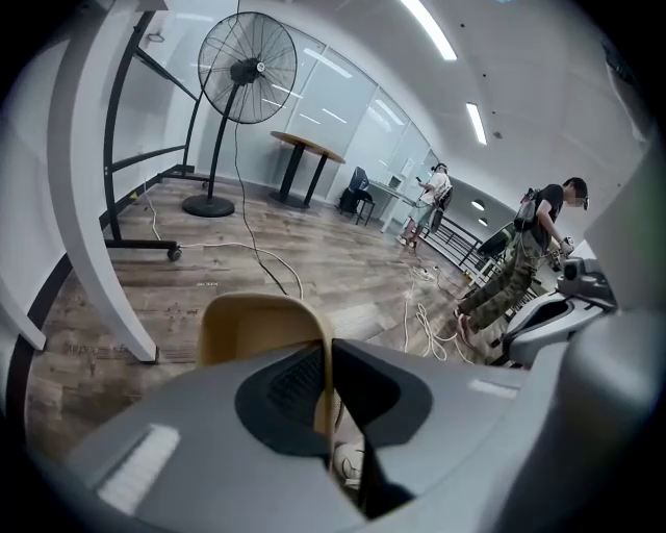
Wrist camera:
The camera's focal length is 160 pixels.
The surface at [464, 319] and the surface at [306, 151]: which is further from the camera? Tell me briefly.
The surface at [306, 151] is further.
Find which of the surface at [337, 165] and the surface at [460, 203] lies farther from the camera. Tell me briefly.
The surface at [460, 203] lies farther out.
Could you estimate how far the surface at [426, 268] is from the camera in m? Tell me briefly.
Looks like 2.17 m.
